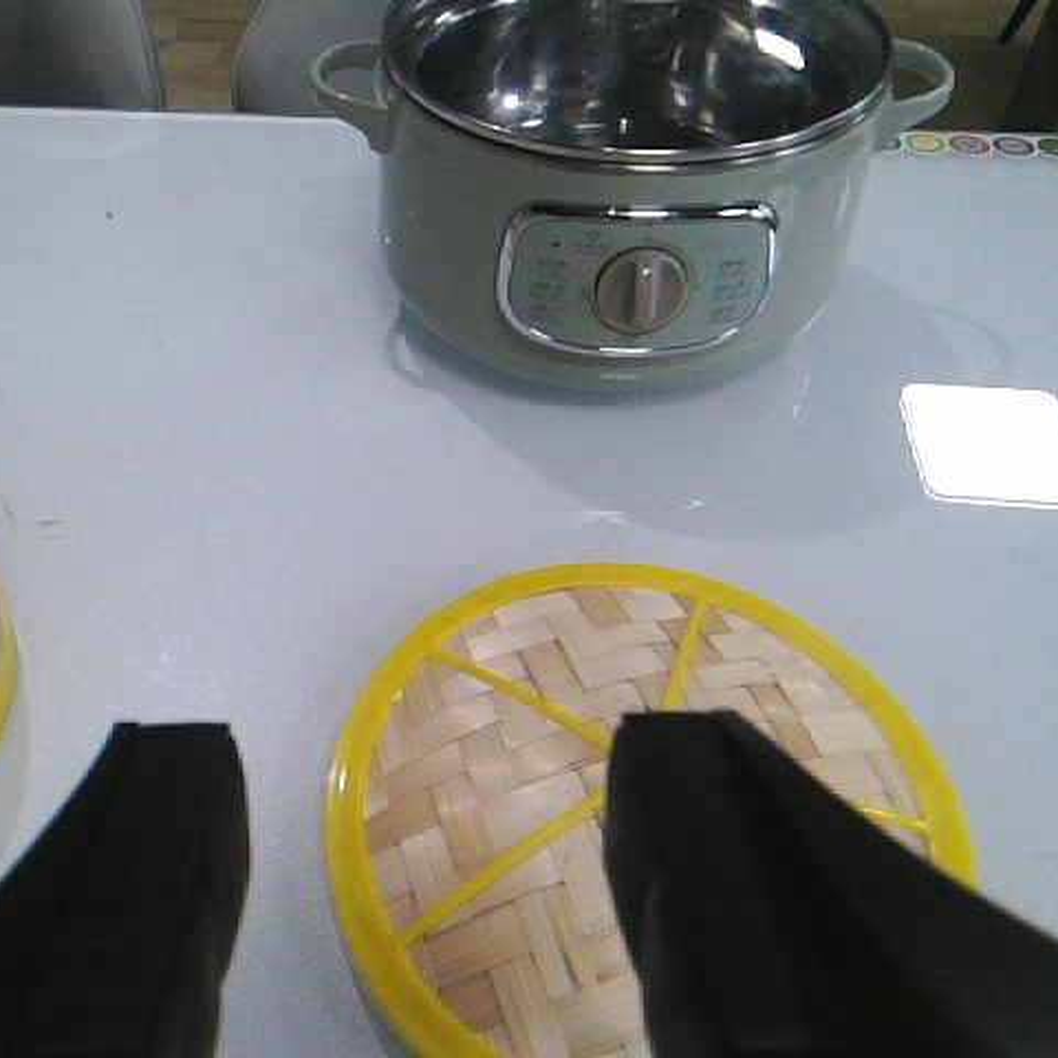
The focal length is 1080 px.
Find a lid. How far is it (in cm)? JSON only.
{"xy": [666, 82], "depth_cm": 57.2}
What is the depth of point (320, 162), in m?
0.724
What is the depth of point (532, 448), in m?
0.533
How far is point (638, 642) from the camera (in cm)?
41.5
